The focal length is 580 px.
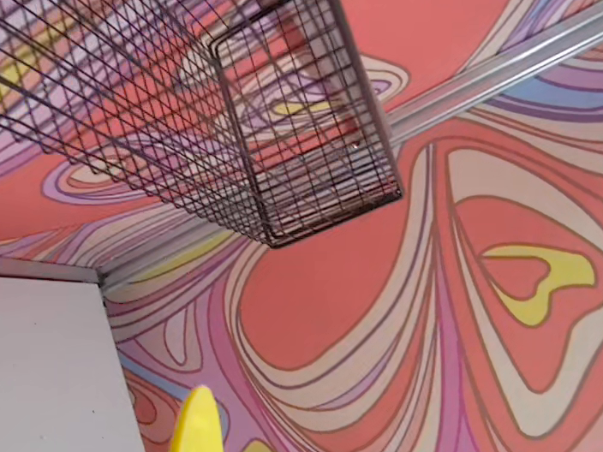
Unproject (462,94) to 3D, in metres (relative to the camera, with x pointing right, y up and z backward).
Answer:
(0.183, 0.150, -0.787)

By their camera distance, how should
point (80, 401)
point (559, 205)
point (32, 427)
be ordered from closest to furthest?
1. point (32, 427)
2. point (80, 401)
3. point (559, 205)

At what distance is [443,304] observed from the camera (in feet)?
2.533

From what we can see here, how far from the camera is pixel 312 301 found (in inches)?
32.04

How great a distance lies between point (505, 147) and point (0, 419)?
65.5 cm

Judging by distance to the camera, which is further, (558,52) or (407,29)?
(558,52)

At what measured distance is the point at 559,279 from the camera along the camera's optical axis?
2.448ft

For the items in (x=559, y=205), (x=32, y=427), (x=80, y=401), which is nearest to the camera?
(x=32, y=427)

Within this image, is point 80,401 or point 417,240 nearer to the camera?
point 80,401

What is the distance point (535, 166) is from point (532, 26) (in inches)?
5.85

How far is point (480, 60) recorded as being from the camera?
0.772 m

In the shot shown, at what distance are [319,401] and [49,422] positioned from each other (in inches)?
13.94

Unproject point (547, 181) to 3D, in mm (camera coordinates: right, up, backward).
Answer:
(266, 47, -766)

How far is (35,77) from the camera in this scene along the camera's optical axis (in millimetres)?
416

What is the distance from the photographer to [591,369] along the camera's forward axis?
2.380 ft

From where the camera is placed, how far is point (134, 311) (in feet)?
2.912

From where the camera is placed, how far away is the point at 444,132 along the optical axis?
31.62 inches

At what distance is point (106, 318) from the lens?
813mm

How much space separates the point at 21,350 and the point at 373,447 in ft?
1.481

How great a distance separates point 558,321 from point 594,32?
0.303 meters

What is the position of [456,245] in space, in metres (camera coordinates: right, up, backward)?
(0.175, -0.023, -0.778)

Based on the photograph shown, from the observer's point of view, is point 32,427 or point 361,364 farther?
point 361,364

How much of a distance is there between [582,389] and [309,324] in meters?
0.299
